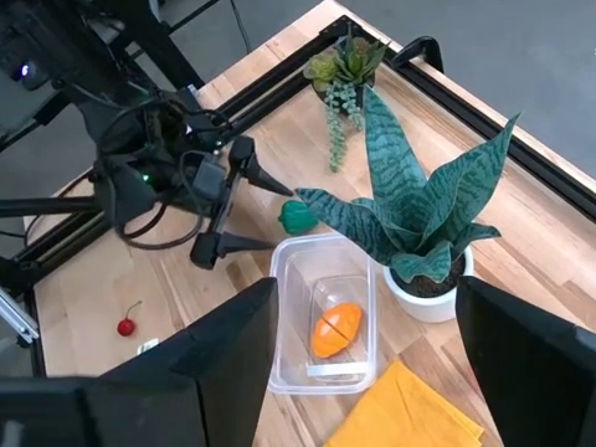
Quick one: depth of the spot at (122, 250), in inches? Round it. approximately 28 in
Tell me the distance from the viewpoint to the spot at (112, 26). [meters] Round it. approximately 1.03 m
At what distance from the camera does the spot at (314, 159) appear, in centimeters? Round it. approximately 64 cm
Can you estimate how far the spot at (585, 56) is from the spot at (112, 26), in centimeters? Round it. approximately 170 cm
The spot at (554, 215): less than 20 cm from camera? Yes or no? no
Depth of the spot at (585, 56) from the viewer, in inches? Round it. approximately 60 in
